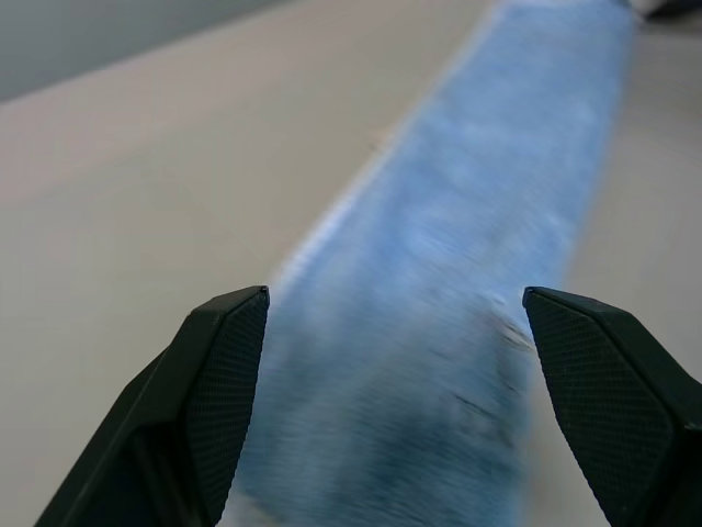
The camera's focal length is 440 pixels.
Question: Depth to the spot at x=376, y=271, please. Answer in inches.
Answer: 6.5 inches.

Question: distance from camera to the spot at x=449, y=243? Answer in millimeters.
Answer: 179 millimeters.

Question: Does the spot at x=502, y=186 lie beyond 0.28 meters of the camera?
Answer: No.

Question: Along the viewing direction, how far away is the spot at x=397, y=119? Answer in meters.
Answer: 0.255 meters.

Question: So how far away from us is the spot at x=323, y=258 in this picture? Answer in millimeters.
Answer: 172 millimeters.

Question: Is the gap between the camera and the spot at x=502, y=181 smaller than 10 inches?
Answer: Yes.

